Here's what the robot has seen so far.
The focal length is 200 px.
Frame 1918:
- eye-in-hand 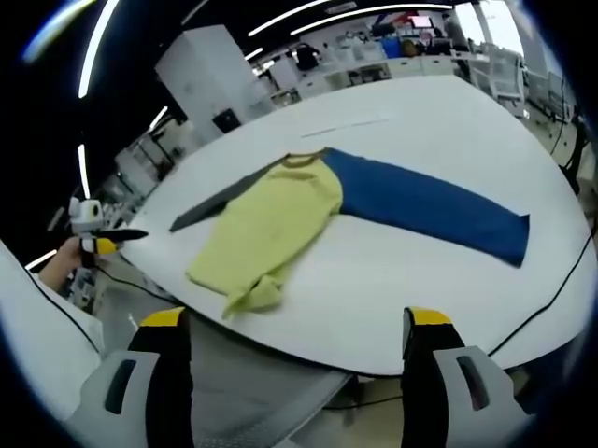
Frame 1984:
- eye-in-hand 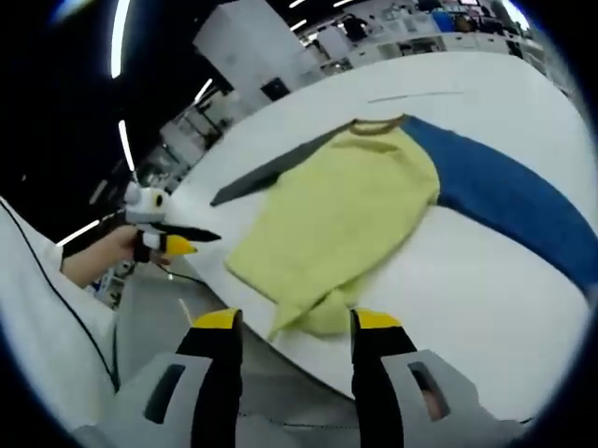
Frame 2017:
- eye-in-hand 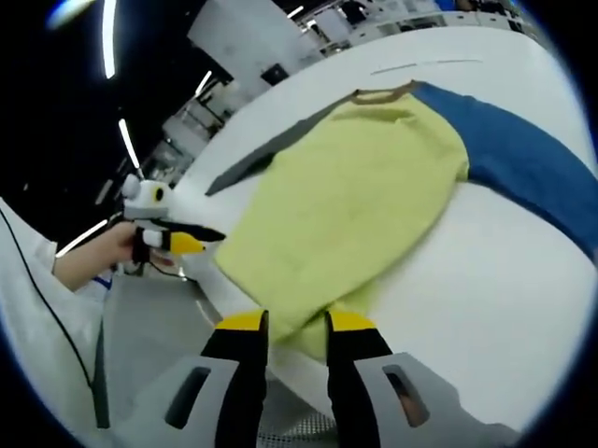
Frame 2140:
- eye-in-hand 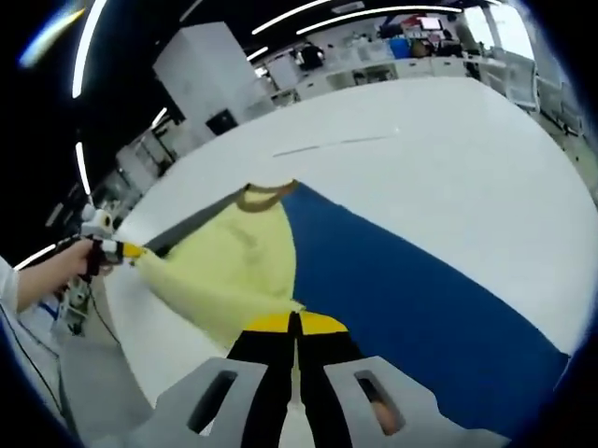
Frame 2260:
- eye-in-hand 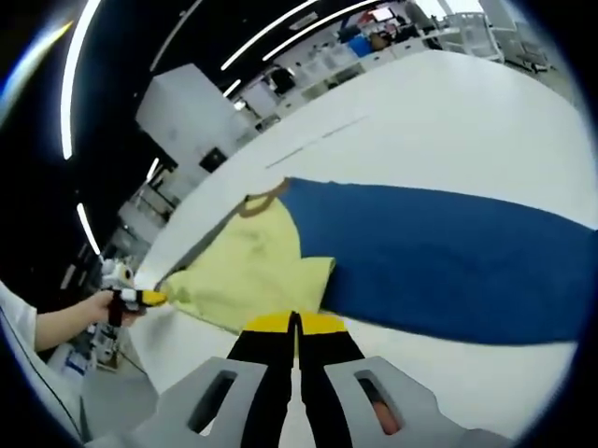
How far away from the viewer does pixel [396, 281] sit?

12.4 centimeters.

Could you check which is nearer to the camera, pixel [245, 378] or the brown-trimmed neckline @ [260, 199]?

Pixel [245, 378].

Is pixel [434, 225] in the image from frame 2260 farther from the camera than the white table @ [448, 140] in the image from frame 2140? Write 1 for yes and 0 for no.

0

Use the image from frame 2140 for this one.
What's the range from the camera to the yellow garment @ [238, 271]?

24.1 centimeters.

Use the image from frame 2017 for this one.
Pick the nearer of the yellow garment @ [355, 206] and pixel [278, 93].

The yellow garment @ [355, 206].

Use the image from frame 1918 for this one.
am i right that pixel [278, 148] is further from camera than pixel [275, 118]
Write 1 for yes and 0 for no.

0

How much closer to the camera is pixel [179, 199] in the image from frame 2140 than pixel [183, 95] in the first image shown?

181.8 centimeters.

